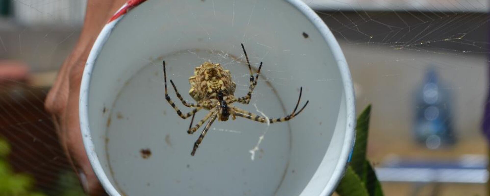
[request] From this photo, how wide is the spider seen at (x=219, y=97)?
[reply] 4.8 centimetres
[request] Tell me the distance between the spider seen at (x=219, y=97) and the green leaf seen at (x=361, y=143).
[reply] 6.1 centimetres
